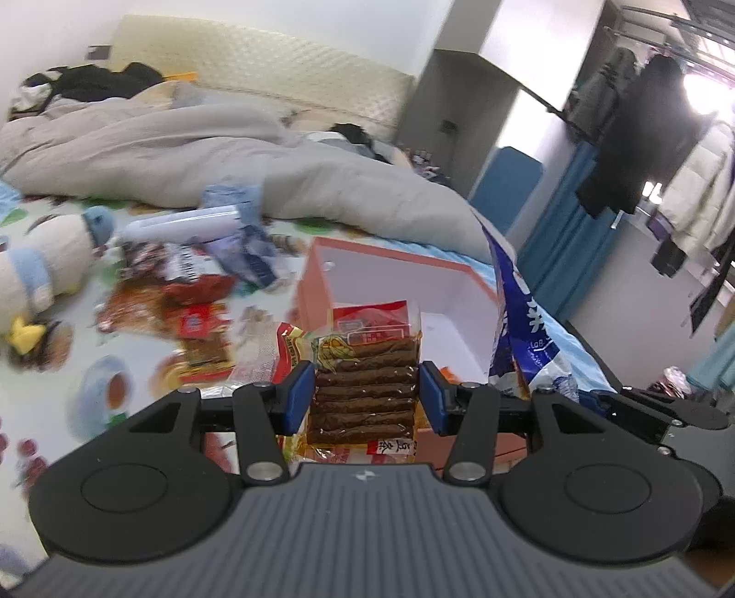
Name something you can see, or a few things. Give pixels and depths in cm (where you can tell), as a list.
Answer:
- pink box (322, 281): 42.3 cm
- plush toy (42, 272)
- grey duvet (230, 157): 69.9 cm

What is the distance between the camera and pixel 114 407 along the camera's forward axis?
0.923ft

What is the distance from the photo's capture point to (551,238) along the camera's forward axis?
2233 mm

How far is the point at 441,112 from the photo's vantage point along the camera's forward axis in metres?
2.012

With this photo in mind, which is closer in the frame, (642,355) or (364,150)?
(364,150)

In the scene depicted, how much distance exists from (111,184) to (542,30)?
2141 mm

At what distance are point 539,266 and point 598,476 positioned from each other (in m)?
2.576

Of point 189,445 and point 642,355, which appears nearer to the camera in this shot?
point 189,445

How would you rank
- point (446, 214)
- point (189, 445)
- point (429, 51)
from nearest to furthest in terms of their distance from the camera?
point (189, 445), point (446, 214), point (429, 51)

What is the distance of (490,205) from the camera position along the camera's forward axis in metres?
1.842

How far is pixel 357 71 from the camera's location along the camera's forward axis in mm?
1708

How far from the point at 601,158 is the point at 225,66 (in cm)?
187.3

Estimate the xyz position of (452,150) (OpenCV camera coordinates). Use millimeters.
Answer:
(553, -927, 2107)

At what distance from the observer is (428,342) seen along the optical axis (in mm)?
593

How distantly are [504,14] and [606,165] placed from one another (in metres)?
0.995

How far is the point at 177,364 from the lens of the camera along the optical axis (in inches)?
14.50

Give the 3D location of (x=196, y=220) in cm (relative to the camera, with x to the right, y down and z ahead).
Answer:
(-29.5, -12.0, 52.9)

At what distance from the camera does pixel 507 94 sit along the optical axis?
1661mm
